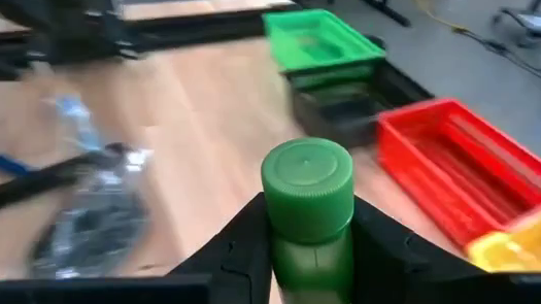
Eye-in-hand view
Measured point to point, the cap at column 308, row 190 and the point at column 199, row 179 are 27.3 cm apart.
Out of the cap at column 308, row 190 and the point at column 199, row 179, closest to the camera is the cap at column 308, row 190.
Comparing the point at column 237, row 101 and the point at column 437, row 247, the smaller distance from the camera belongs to the point at column 437, row 247.
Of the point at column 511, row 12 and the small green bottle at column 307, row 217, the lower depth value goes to the small green bottle at column 307, row 217.
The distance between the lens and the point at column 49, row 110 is 38.8 cm.
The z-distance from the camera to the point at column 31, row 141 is 35.1 cm.
